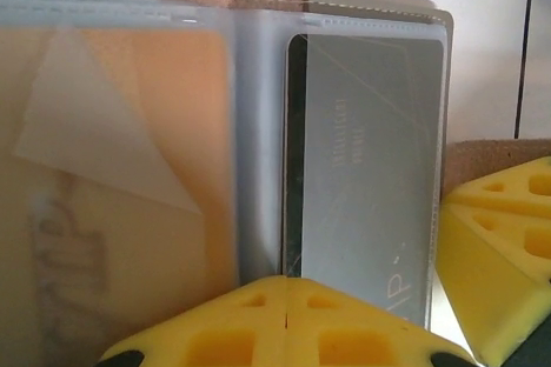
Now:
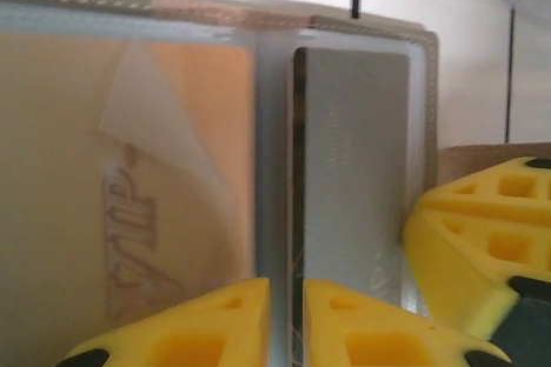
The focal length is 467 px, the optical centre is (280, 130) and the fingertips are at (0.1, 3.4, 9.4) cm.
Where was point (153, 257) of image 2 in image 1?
[104, 302]
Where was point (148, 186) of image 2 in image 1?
[93, 218]
